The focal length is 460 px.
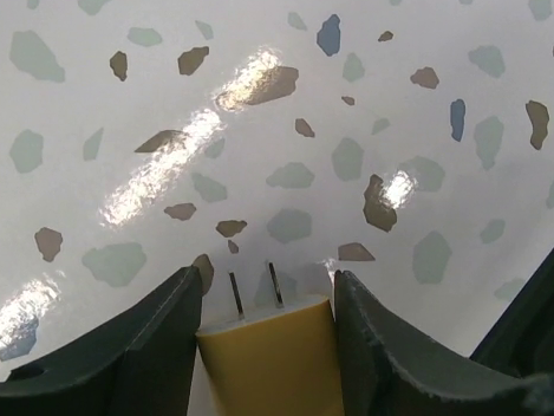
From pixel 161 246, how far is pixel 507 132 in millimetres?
137

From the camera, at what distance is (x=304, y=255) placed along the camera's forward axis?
16.3cm

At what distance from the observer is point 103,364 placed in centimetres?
7.7

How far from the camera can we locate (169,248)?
0.519 feet

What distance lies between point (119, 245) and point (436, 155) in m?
0.12

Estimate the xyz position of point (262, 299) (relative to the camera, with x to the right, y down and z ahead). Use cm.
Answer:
(-0.5, 3.2, 16.1)

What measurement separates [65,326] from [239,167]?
7.8 centimetres

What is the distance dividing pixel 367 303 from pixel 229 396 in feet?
0.16

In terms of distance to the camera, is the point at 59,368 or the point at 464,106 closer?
the point at 59,368

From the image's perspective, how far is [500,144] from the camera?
0.17m

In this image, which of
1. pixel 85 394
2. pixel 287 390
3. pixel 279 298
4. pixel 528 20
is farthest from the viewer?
pixel 528 20

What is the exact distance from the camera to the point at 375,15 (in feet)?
0.57

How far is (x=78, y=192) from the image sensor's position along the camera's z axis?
0.513ft

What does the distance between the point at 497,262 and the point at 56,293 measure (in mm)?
158

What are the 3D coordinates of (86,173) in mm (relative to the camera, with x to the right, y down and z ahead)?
(-64, -12, 157)

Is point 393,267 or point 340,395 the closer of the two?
point 340,395

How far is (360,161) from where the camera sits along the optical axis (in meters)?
0.17

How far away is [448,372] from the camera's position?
0.228ft

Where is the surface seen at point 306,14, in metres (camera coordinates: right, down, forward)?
(0.011, -0.072, 0.170)

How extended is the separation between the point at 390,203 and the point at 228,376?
83mm

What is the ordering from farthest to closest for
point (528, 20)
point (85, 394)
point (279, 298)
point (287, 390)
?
point (528, 20) → point (279, 298) → point (287, 390) → point (85, 394)

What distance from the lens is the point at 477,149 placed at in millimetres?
174
